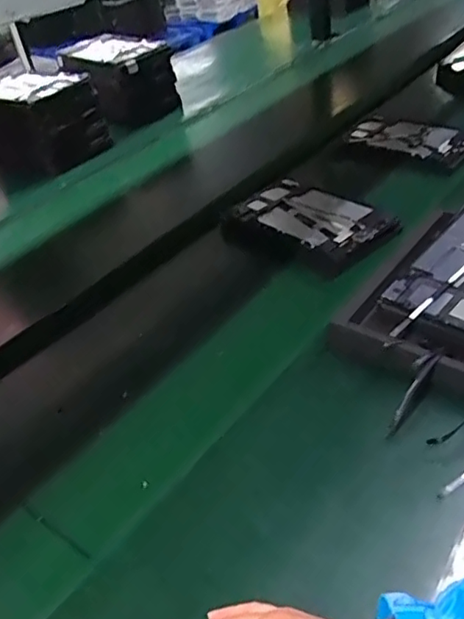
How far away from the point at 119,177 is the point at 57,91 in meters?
0.247

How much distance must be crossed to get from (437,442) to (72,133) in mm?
986

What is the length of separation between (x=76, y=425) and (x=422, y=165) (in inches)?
31.26

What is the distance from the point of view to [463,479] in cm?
50.0

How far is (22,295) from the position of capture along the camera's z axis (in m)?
1.512

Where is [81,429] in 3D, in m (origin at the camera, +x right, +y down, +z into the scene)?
(-0.285, 0.229, 1.094)

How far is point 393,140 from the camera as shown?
1071 mm

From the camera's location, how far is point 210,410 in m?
0.669

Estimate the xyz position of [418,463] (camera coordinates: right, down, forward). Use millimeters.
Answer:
(173, 143, 520)

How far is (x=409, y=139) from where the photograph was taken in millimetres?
1077

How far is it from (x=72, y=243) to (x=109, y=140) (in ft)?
0.968

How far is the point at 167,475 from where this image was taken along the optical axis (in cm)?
62.2

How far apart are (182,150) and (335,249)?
2.448 feet

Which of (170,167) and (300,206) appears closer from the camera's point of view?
(300,206)

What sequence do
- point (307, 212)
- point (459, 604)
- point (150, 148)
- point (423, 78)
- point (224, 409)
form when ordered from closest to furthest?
point (459, 604) → point (224, 409) → point (307, 212) → point (150, 148) → point (423, 78)

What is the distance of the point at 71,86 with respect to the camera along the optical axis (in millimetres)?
1169

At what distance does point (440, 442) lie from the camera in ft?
1.715

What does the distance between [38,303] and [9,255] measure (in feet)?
0.507

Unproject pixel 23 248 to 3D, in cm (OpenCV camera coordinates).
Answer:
(-50.0, -14.5, 142.0)

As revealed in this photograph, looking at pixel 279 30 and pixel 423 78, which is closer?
pixel 423 78

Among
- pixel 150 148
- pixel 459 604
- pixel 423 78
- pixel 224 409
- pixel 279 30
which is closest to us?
pixel 459 604

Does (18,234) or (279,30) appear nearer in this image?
(18,234)

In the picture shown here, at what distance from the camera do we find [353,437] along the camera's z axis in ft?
1.809
